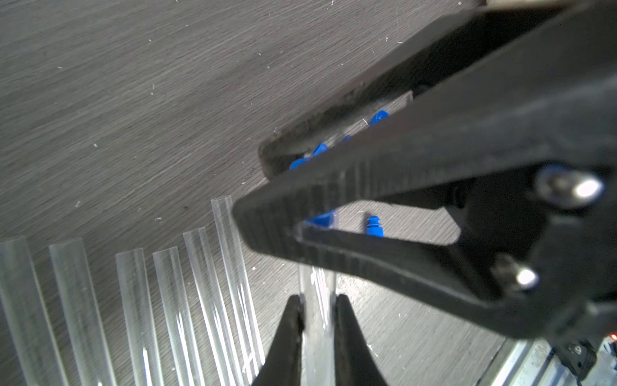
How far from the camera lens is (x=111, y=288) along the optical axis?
0.508 ft

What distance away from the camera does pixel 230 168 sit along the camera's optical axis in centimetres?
18.8

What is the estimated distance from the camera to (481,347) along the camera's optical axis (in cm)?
22.8

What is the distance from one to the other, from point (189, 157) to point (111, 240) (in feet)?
0.258

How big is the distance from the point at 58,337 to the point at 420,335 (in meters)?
0.289

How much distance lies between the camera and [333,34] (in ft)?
0.770

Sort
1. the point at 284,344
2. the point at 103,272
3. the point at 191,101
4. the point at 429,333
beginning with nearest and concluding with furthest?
the point at 284,344
the point at 103,272
the point at 191,101
the point at 429,333

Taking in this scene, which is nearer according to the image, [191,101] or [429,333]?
[191,101]

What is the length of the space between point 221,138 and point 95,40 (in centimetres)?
12.1

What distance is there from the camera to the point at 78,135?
163mm

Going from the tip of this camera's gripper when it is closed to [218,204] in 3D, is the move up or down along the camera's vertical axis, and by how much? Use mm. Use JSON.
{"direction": "up", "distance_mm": 38}

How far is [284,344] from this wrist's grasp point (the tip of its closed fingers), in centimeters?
2.7

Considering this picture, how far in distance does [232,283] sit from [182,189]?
0.270 feet

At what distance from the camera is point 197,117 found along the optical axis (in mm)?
187

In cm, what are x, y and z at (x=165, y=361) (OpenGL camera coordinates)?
(-10.6, -11.9, -15.7)

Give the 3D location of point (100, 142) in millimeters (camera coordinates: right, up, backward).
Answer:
(-163, 33, -166)

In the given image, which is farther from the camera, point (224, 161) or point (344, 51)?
point (344, 51)

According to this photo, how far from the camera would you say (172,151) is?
17.8 centimetres

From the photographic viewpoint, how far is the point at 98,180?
16.2 cm

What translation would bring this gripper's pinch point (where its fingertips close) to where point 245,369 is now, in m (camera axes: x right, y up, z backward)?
(-0.051, -0.083, -0.074)

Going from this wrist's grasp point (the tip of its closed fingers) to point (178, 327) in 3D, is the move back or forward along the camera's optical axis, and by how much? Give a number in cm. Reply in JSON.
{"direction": "forward", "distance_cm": 6.7}

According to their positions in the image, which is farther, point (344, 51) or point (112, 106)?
point (344, 51)

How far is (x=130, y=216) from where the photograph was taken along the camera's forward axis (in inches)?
6.46

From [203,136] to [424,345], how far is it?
278 millimetres

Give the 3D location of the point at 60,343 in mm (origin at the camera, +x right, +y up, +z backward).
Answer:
(-167, -97, -144)

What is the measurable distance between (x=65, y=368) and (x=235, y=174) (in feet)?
0.535

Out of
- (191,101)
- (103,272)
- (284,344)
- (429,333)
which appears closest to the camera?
(284,344)
